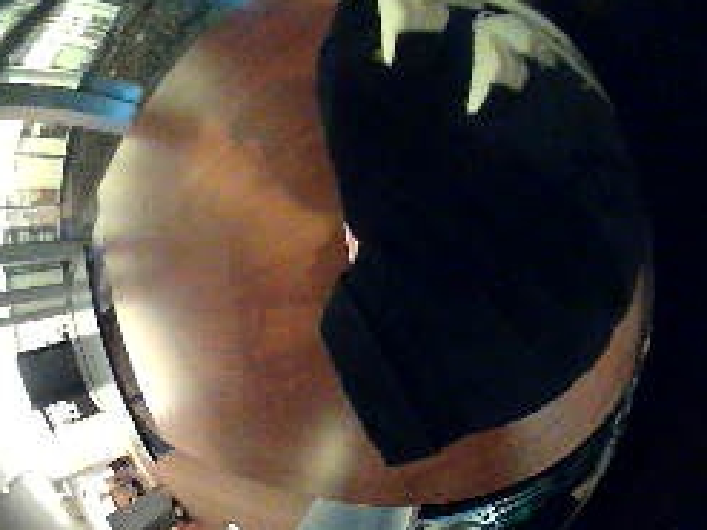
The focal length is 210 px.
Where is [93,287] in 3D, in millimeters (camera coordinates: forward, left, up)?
(318, 757, -59)

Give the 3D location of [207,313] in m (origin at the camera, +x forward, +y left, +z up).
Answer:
(0.173, 0.140, -0.049)

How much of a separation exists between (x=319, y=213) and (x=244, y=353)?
0.14 m

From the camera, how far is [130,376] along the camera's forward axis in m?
1.55

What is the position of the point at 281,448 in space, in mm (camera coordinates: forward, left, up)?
(163, 56, -185)

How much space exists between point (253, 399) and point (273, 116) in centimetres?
25.8

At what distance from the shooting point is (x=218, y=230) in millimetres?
163

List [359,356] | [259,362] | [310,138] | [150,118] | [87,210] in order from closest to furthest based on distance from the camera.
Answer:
[359,356]
[310,138]
[259,362]
[150,118]
[87,210]

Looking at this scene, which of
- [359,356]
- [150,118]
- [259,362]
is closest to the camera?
[359,356]

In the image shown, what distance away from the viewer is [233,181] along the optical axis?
6.21 inches

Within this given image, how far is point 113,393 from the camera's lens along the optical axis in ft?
1.09

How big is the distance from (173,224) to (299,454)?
281mm

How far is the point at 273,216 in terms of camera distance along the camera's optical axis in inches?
5.97

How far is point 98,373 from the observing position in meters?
0.37

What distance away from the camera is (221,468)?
19.1 centimetres

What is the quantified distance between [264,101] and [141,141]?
0.805 feet

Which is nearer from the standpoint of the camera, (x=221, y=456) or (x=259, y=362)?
(x=259, y=362)

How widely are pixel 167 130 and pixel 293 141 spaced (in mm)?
200

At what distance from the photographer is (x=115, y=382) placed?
0.31 m

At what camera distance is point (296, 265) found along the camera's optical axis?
15.0 centimetres

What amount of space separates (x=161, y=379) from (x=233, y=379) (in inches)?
7.03

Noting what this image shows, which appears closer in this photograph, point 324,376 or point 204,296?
point 324,376

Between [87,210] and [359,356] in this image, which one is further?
[87,210]
